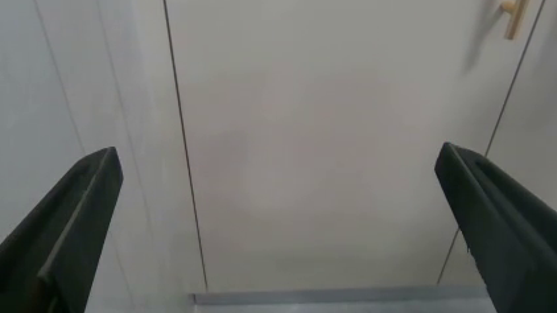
Ranking the spot at pixel (45,24) and the spot at pixel (75,119) by depth, the farther comes out as the spot at pixel (75,119).
The spot at pixel (166,82) is at a depth of 18.5 inches.
Given the spot at pixel (533,16) and the spot at pixel (372,308), the farther one from the lens is the spot at pixel (372,308).
The spot at pixel (75,119) lies at a distance from the spot at pixel (166,82) of about 7.7 inches.
Between the spot at pixel (83,104) and the spot at pixel (217,229), the more distant from the lens is the spot at pixel (217,229).
Measured point to point, the spot at pixel (372,308) and the spot at pixel (45,24) are 29.0 inches apart.
